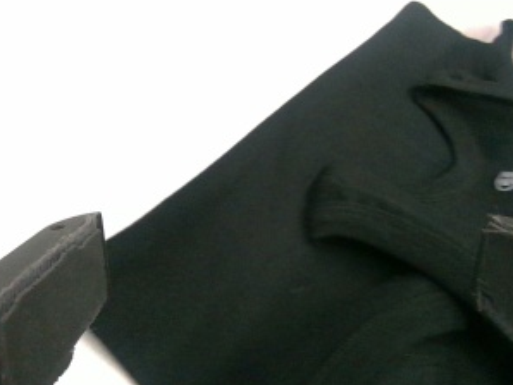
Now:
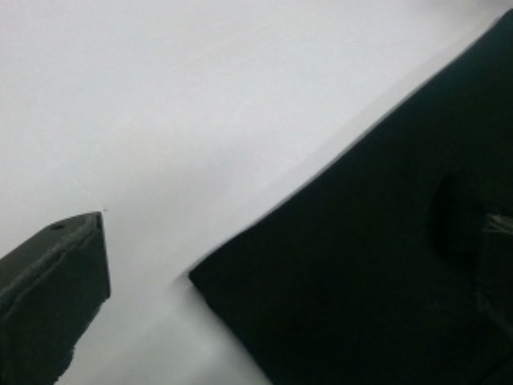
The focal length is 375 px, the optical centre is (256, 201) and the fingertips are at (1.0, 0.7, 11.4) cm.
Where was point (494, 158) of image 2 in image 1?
[376, 145]
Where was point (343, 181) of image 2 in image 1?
[220, 179]
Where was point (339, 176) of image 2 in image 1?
[217, 174]
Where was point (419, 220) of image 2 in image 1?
[292, 210]
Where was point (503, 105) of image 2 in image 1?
[391, 94]
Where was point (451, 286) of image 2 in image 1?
[317, 269]
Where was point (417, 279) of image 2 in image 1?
[285, 266]
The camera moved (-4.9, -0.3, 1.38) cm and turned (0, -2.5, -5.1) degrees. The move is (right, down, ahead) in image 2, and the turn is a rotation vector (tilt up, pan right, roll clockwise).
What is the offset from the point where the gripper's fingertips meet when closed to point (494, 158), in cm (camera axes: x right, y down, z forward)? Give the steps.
In image 1: (376, 145)
Lens distortion: small
With the camera's turn undone = (376, 145) rotated by (0, 2.5, 5.1) degrees = (399, 156)
Parallax in x = 399 - 494 = -95 px
Pixels from centre = 399 - 256 = 143 px
Depth = (focal length · move right - pixels from centre · move ahead) / parallax = (375 · (-4.9) - 143 · 1.38) / (-95) = (-1837.5 - 197.34) / (-95) = -2034.84 / (-95) = 21.4 cm
Right of the camera ≈ 13.7 cm
Down from the camera ≈ -2.5 cm
Offset = (right, down, depth) - fingertips = (13.7, -2.5, 21.4) - (1.0, 0.7, 11.4) = (12.7, -3.2, 10.0) cm
Would the fingertips close on that exact spot? no
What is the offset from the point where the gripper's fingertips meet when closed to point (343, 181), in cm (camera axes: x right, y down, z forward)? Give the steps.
In image 1: (220, 179)
Lens distortion: small
With the camera's turn undone = (220, 179) rotated by (0, 2.5, 5.1) degrees = (239, 177)
Parallax in x = 239 - 343 = -104 px
Pixels from centre = 239 - 256 = -17 px
Depth = (focal length · move right - pixels from centre · move ahead) / parallax = (375 · (-4.9) - (-17) · 1.38) / (-104) = (-1837.5 - (-23.46)) / (-104) = -1814.04 / (-104) = 17.4 cm
Right of the camera = (x - centre x) · depth / focal length = (343 - 256) · 17.4 / 375 = 4.0 cm
Down from the camera = (y - centre y) · depth / focal length = (181 - 201) · 17.4 / 375 = -0.9 cm
Offset = (right, down, depth) - fingertips = (4.0, -0.9, 17.4) - (1.0, 0.7, 11.4) = (3.0, -1.6, 6.0) cm
Would the fingertips close on that exact spot? no
